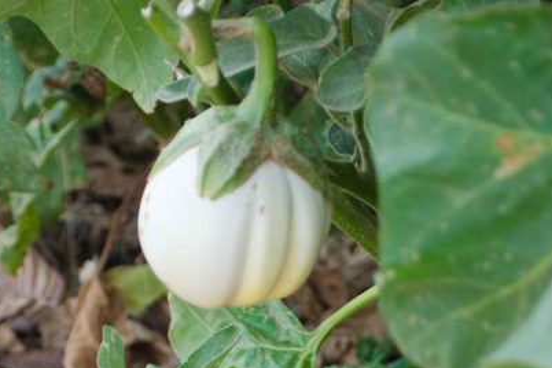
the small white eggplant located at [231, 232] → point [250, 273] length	1.5 cm.
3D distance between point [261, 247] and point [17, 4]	21.1 cm.
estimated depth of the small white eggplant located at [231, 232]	78.7 cm.
